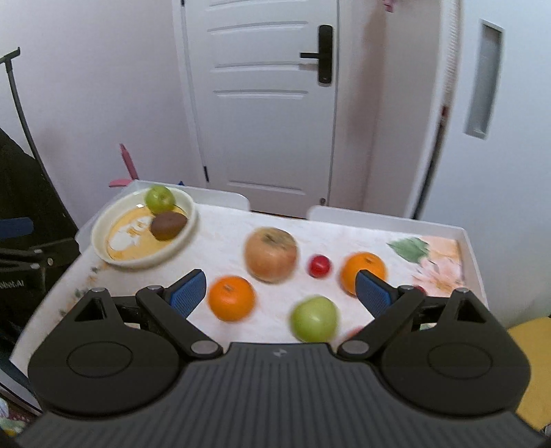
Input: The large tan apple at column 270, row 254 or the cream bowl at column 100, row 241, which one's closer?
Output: the large tan apple
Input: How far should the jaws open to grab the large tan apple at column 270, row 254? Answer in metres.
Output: 0.068 m
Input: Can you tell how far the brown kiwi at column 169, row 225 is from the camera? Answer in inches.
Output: 15.0 in
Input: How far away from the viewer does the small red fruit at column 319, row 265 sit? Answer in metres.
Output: 0.334 m
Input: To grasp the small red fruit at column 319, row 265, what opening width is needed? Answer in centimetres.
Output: 3.2 cm
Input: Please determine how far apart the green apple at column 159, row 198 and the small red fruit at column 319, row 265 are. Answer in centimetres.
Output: 29.9 cm
